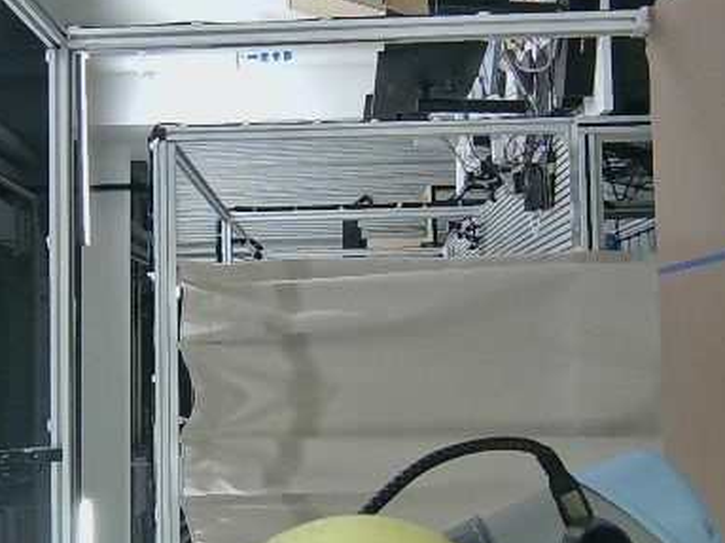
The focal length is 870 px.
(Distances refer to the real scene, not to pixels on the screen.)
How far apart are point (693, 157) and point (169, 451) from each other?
1.243 metres

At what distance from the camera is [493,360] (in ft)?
6.315

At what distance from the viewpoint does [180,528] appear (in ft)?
6.343

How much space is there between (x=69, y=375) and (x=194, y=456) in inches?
25.99

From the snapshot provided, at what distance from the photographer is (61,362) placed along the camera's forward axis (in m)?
1.318

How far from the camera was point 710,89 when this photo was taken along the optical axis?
3.839 ft

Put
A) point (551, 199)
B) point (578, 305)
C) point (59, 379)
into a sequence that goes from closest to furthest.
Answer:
point (59, 379) < point (578, 305) < point (551, 199)

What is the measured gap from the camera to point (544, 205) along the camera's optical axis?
2162mm

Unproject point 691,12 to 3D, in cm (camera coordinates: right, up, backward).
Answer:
(44.1, 34.8, -123.2)

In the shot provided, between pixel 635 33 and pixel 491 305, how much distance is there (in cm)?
70.7

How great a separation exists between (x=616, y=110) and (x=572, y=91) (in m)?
0.124

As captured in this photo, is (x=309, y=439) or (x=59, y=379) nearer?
(x=59, y=379)

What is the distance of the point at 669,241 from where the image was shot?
132.0 centimetres

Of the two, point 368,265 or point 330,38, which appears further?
point 368,265

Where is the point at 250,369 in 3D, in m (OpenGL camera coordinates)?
(-0.249, -0.220, -1.933)

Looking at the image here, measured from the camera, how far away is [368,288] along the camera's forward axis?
1935 mm

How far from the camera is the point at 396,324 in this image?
6.337 ft

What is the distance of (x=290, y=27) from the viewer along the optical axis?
137.7 centimetres

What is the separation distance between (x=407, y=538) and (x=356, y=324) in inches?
67.41

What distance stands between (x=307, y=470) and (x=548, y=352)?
0.586 m

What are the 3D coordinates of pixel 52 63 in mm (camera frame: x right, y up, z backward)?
(-479, 322, -1339)

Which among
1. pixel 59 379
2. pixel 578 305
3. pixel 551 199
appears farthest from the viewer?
pixel 551 199
